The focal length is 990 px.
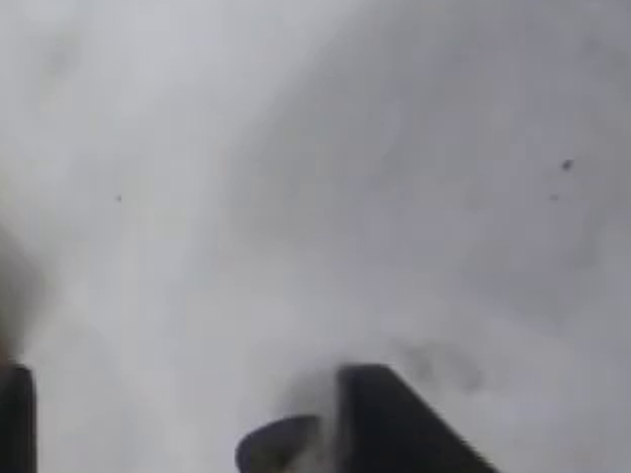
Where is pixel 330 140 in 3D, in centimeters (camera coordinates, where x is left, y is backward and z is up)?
(-0.3, -16.8, 1.6)

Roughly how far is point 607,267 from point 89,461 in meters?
0.10

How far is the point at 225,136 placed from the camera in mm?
174

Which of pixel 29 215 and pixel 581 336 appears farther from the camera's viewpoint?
pixel 29 215

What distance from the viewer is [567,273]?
0.519 ft

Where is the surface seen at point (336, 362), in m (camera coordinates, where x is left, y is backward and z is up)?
(-0.003, -0.172, -0.021)

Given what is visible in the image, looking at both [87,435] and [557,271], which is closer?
[557,271]

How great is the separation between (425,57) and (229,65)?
34mm

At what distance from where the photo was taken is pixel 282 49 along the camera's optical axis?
0.555 feet

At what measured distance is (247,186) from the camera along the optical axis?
174mm

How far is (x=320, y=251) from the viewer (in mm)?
171

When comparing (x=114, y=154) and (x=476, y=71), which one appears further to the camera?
(x=114, y=154)

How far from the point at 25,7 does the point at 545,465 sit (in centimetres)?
12.3

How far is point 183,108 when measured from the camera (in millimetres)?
176

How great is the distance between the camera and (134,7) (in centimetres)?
17.7

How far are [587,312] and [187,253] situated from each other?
0.07 metres

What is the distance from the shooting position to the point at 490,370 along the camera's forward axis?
164 millimetres

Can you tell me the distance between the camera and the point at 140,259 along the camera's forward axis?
182 millimetres

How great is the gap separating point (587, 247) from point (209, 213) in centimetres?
6.3

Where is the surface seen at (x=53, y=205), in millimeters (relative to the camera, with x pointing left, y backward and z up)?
(50, -187, 6)

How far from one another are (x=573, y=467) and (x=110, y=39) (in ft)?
0.35
